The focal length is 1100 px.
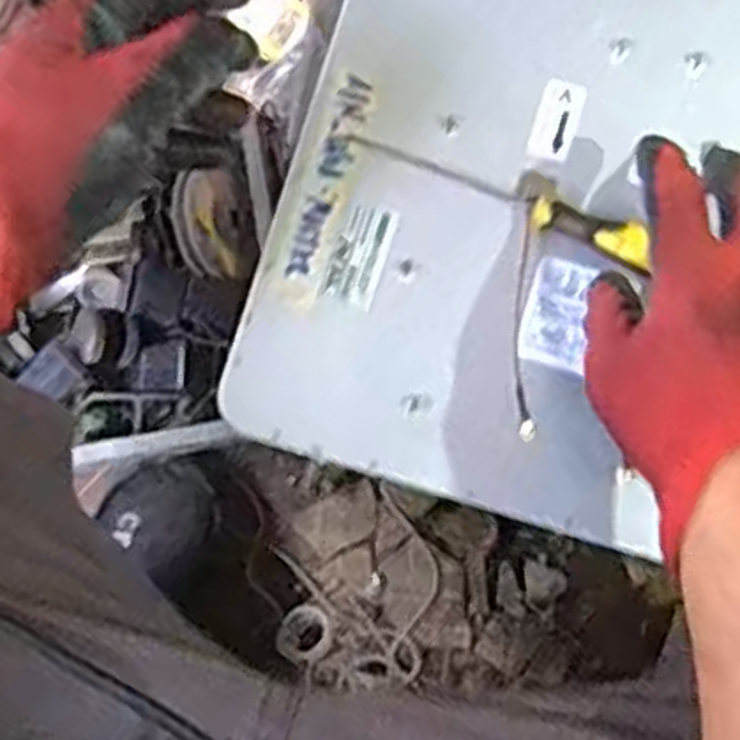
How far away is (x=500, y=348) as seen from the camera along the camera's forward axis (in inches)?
20.72

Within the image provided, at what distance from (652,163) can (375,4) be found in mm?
170

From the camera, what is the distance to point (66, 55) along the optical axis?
0.382 m

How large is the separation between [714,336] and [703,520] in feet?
0.226

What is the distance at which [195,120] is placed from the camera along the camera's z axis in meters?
0.457

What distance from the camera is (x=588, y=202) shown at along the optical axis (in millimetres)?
528

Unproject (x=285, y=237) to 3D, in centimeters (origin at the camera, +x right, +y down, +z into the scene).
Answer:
(-4.0, -6.4, 52.9)

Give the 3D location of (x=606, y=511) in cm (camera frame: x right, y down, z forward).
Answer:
(11.2, 6.6, 51.8)

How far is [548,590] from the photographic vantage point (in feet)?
2.871

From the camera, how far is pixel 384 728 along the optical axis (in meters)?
0.411

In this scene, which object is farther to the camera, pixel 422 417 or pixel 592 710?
pixel 422 417

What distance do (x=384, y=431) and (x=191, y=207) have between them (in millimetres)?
332

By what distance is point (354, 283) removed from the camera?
52.8cm

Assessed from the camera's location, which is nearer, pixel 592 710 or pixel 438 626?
pixel 592 710

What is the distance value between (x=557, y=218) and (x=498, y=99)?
0.068 m

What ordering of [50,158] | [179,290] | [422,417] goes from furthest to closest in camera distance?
[179,290], [422,417], [50,158]

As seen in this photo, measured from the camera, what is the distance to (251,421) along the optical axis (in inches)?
20.59

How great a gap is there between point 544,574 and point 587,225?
0.433 m

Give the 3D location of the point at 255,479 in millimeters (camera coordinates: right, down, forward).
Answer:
(-90, 86, 880)

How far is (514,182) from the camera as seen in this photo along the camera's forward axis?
53.1 centimetres

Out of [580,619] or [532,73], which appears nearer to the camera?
[532,73]

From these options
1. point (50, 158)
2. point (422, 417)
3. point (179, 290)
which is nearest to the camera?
point (50, 158)

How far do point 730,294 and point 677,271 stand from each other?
0.024 meters
